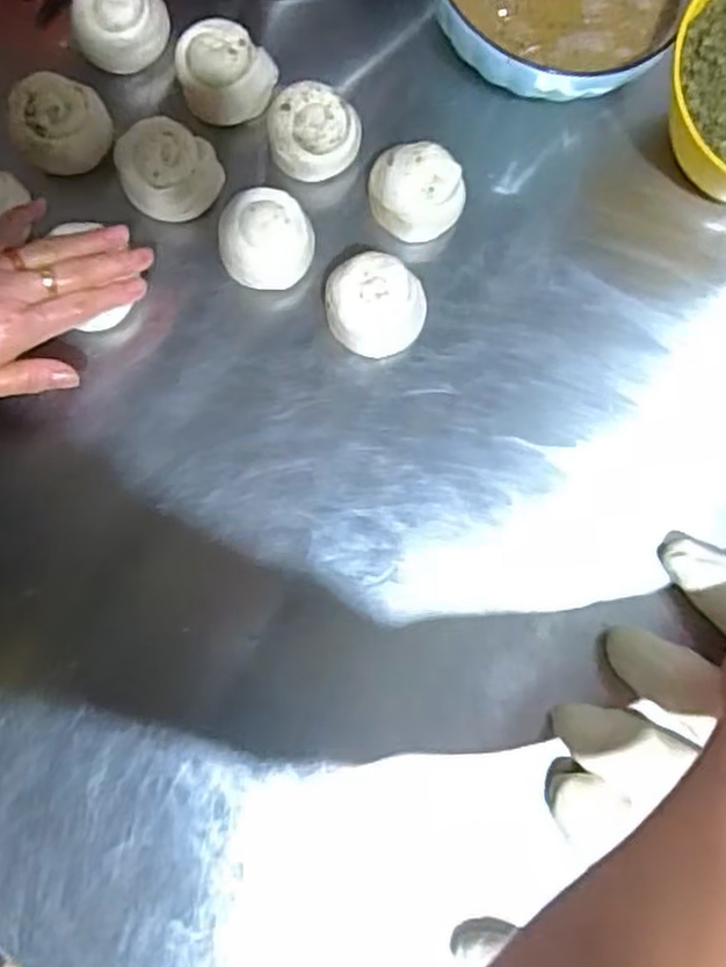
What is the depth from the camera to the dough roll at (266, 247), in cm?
53.4
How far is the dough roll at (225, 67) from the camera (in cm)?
55.6
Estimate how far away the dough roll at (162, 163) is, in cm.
54.3
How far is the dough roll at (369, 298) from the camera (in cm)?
52.7
